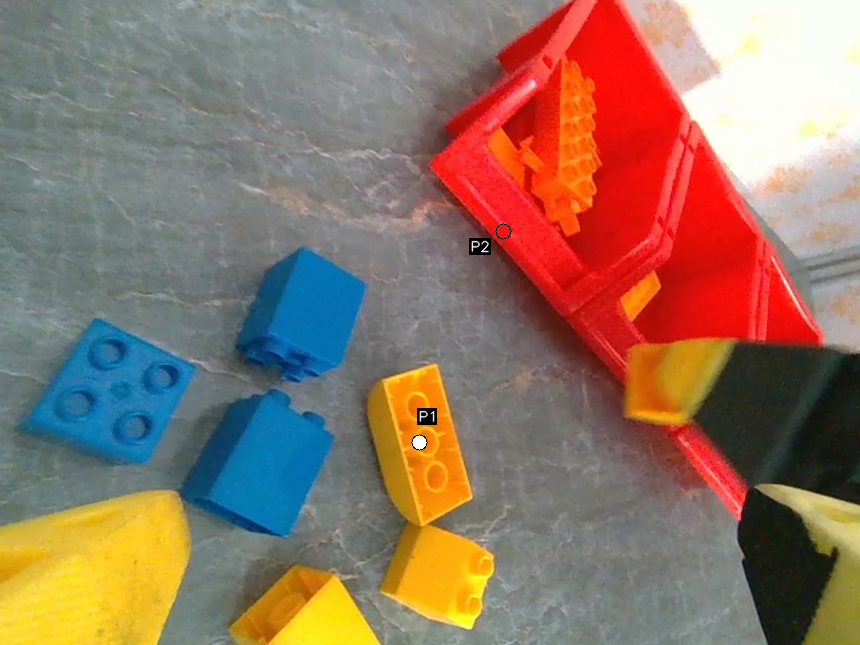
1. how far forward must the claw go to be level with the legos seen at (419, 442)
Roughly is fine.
13 centimeters forward.
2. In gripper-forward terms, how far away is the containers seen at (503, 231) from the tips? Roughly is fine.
22 centimeters or so.
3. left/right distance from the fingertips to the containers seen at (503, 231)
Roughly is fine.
About 2 centimeters right.
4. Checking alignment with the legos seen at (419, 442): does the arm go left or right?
Hmm, left.
